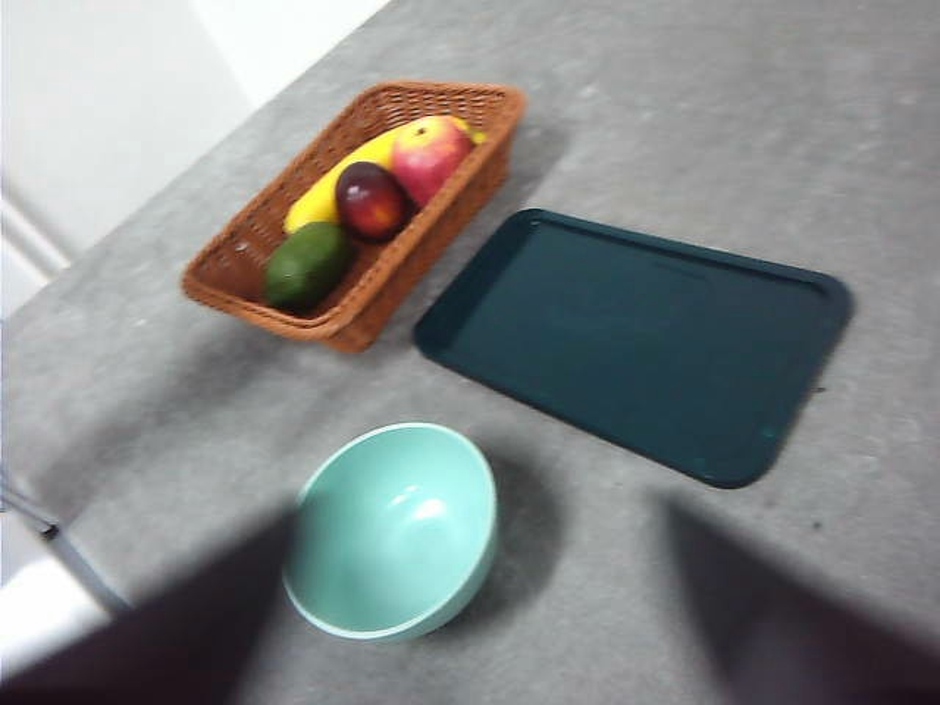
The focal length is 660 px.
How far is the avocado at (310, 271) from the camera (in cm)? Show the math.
Physical size ≈ 5.2 cm
Opposite edges: (282, 243), (330, 291)
Size in pixels = √((330 − 282)² + (291 − 243)²) = 68 px
Depth = focal length × physical size / size in pixels = 660 × 5.2 / 68 = 50.5 cm
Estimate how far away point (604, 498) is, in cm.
38.2
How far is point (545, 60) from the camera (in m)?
0.707
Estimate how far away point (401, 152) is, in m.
0.545
